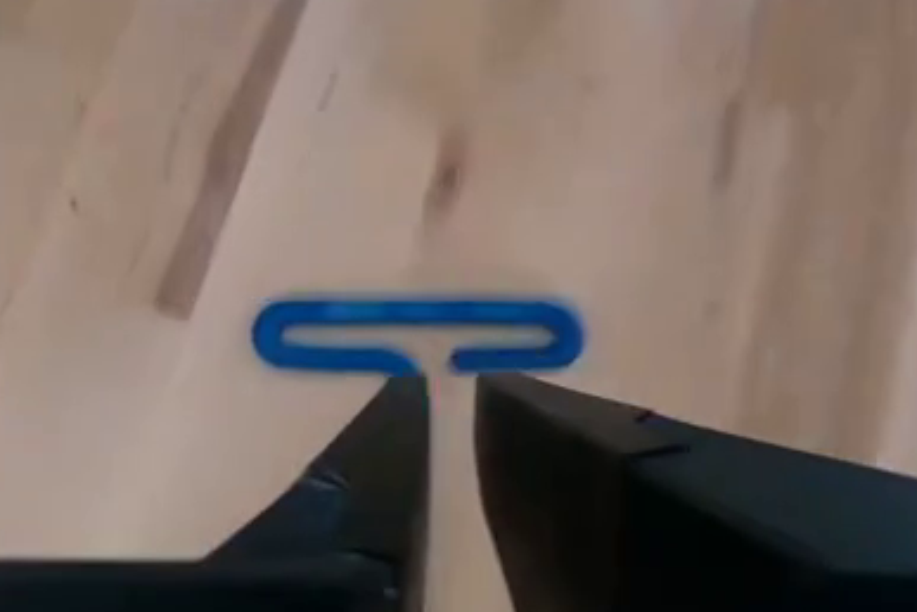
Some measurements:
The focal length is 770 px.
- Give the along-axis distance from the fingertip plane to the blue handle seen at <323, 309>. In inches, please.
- 3.1in.
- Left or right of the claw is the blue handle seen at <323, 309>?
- Left.
